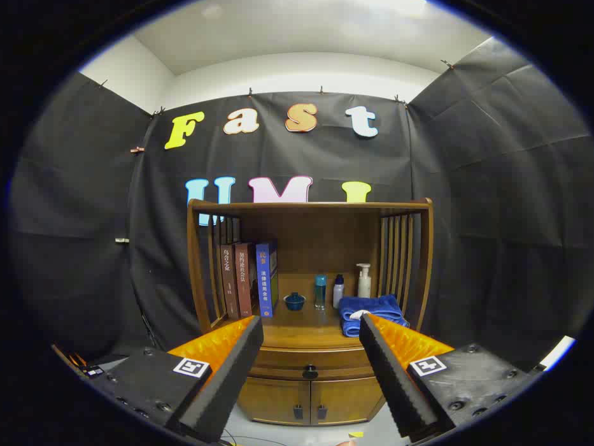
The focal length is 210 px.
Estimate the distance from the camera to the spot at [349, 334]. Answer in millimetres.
Measured from the camera, the spot at [349, 334] is 448 mm away.
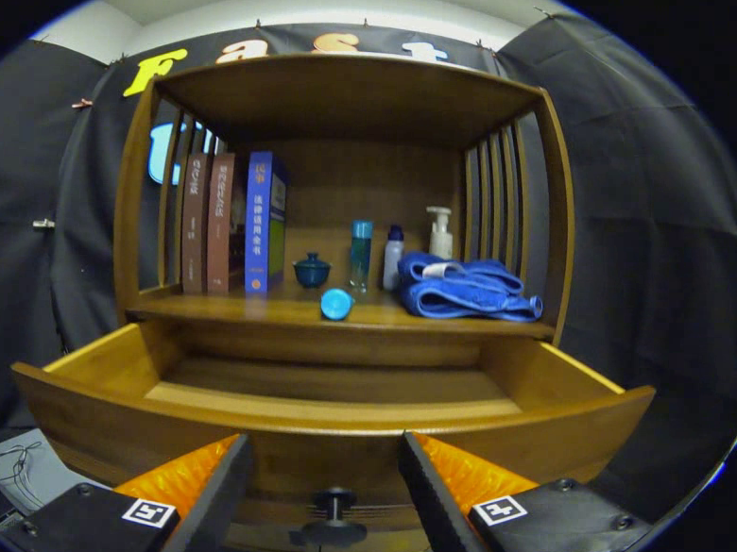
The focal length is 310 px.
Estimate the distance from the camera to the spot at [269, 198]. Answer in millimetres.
Measured from the camera, the spot at [269, 198] is 470 mm away.
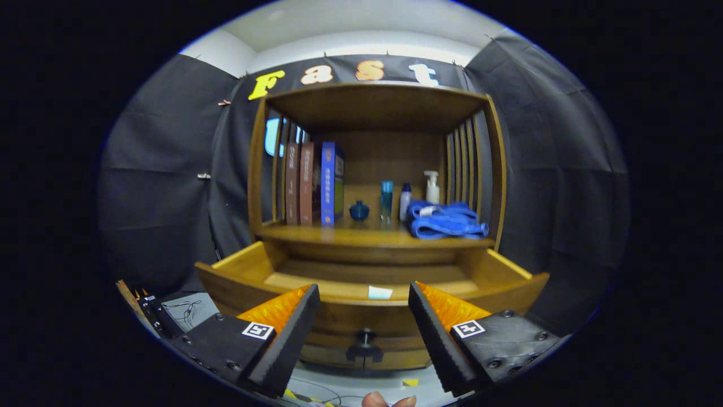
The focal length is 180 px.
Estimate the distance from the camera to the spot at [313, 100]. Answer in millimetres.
Measured from the camera, the spot at [313, 100] is 371 mm away.
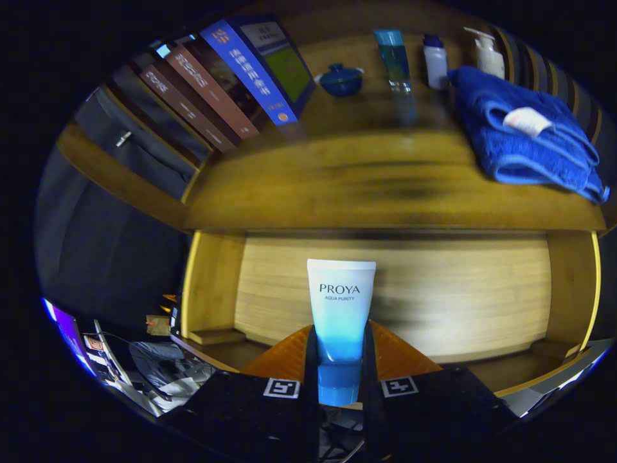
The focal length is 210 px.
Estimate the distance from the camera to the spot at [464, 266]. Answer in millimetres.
Measured from the camera, the spot at [464, 266] is 210 mm away.
